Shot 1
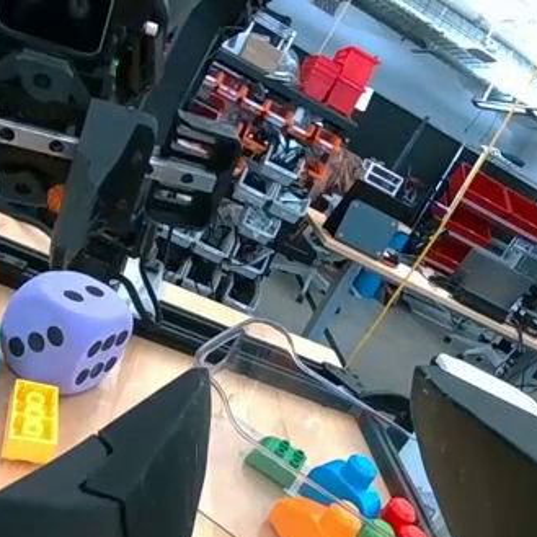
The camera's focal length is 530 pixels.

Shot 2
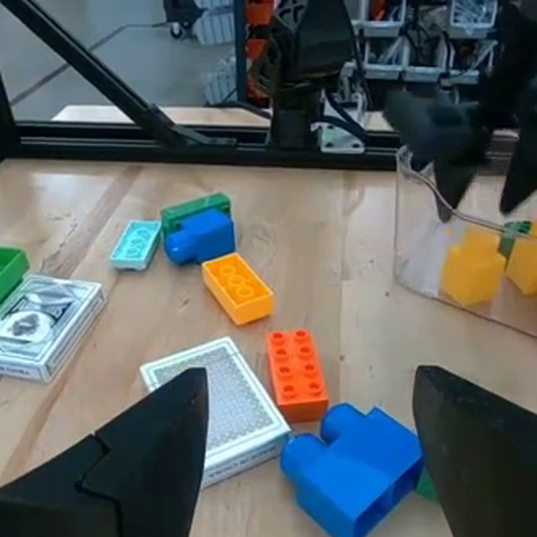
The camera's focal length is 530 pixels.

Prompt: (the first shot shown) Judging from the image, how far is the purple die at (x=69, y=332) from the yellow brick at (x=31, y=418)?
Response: 0.073m

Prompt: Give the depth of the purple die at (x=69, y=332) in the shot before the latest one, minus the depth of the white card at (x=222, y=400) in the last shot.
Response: 0.087m

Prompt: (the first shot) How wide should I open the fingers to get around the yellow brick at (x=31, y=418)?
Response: 0.034m

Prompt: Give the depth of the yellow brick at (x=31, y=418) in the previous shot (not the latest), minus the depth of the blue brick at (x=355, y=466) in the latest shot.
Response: 0.099m

